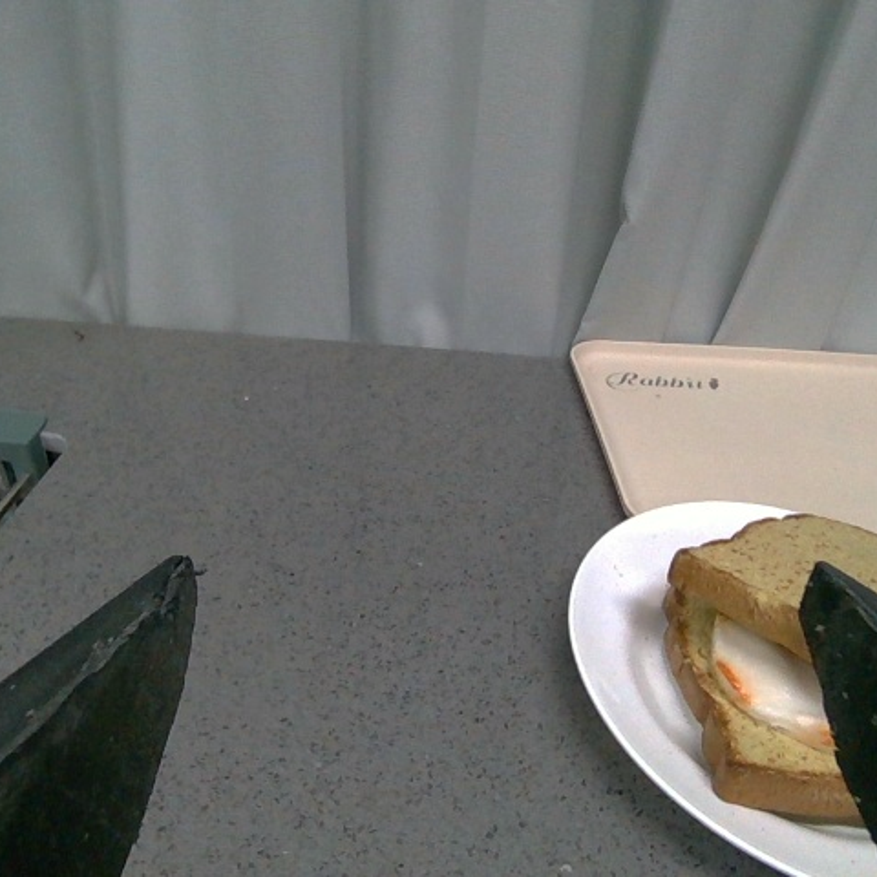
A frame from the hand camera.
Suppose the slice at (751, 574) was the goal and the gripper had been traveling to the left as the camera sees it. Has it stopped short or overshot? overshot
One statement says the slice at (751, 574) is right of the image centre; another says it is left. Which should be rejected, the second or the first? the second
